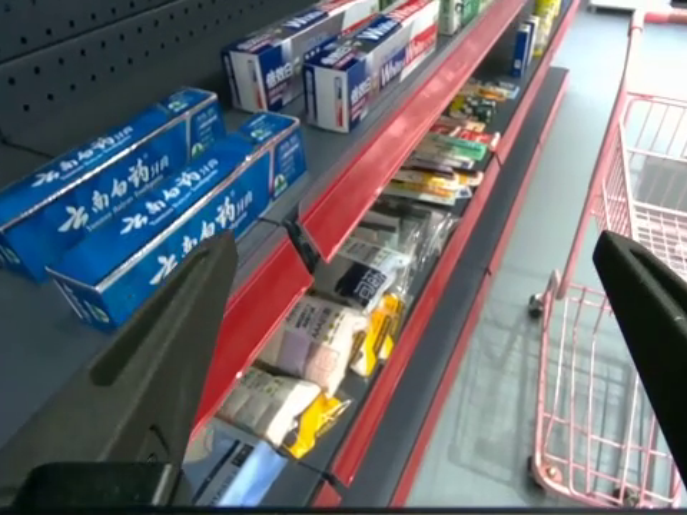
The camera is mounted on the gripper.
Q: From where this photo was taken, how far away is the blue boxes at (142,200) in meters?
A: 0.281
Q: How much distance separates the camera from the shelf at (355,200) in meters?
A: 0.382
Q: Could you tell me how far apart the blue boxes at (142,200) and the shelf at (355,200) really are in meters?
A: 0.161
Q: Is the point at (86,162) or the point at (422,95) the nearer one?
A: point at (86,162)
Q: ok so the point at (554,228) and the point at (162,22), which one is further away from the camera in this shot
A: point at (554,228)
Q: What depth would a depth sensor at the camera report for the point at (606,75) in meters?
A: 2.529
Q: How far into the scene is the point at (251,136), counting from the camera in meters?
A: 0.323
